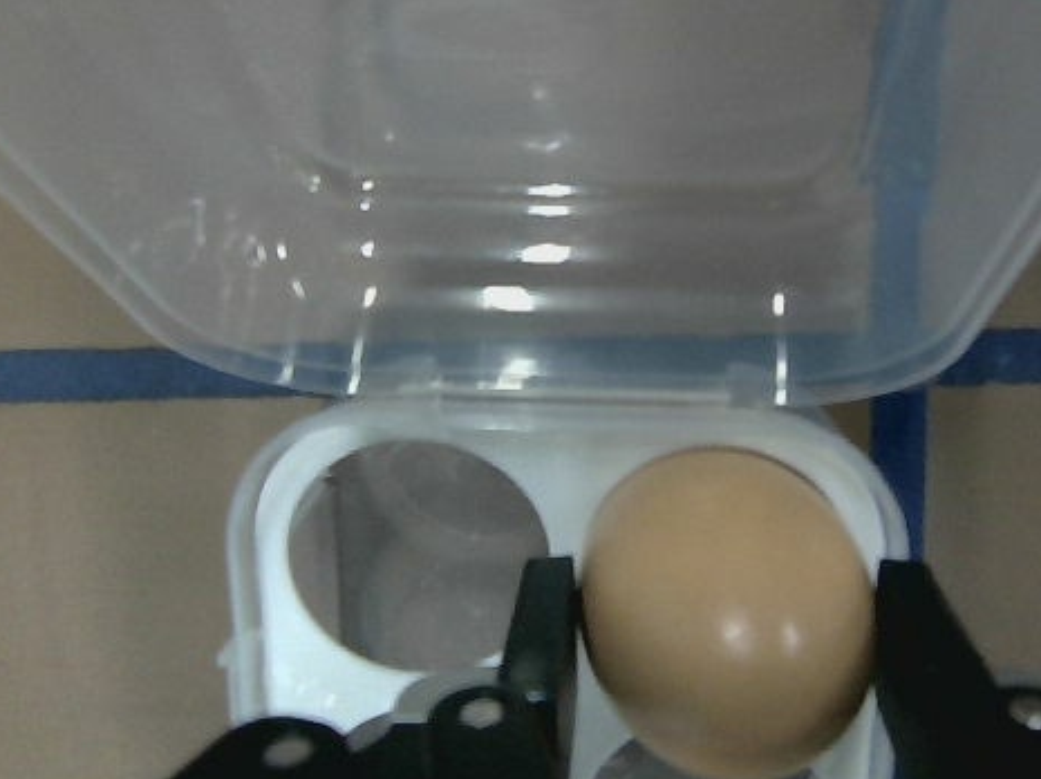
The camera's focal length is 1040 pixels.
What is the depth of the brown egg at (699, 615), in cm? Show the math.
Actual size ≈ 3.8 cm
Opposite edges: (585, 615), (871, 615)
Apparent size = 871 - 585 = 286 px
Distance = focal length × actual size / apparent size = 1040 × 3.8 / 286 = 13.8 cm
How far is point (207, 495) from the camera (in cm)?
19.0
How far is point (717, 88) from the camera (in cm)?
17.1
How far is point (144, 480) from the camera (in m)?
0.190
